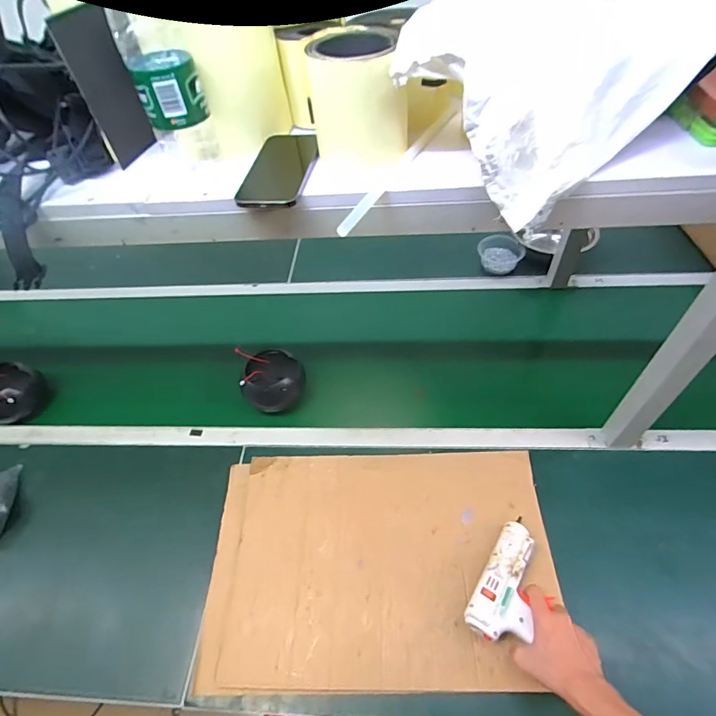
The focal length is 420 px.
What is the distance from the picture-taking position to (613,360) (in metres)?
1.042

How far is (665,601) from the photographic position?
24.35 inches

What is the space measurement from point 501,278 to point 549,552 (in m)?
0.643

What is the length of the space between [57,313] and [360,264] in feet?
3.784

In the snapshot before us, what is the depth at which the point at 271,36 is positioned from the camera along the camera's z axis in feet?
1.607

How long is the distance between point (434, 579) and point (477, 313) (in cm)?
78.5

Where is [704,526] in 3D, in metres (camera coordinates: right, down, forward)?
(0.561, 0.273, 0.683)

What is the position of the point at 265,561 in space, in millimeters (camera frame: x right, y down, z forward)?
(-150, 329, 684)

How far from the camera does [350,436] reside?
33.17 inches

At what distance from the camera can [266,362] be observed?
0.867 meters

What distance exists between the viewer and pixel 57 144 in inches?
19.96

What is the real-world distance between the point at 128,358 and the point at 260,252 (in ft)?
1.594

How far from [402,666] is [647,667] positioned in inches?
13.09

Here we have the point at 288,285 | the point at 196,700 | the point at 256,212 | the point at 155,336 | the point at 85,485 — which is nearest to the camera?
the point at 256,212

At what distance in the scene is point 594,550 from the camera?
666 mm

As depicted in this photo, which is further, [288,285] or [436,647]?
[288,285]

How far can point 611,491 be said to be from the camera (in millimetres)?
722

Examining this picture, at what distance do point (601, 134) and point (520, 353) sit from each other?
82.7 cm

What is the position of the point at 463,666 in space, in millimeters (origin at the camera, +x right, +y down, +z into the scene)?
(145, 424, 580)

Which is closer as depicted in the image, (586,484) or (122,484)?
(586,484)

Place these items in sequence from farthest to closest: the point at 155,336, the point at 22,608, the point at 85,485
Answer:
the point at 155,336, the point at 85,485, the point at 22,608

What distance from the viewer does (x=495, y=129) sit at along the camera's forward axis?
0.394 metres

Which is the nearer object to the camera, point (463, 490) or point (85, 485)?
point (463, 490)
